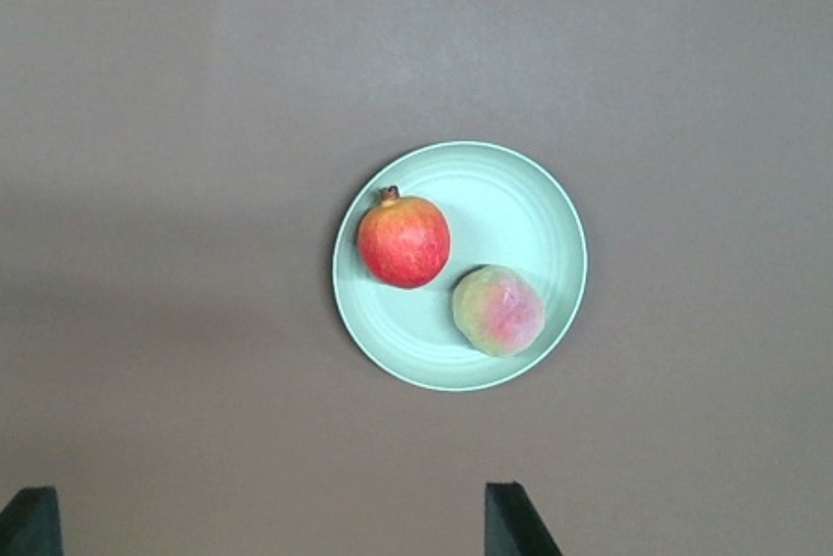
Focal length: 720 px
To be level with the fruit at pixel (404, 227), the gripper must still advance 41.6 centimetres.
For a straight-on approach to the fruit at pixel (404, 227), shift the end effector 8.2 centimetres to the right and 1.8 centimetres up.
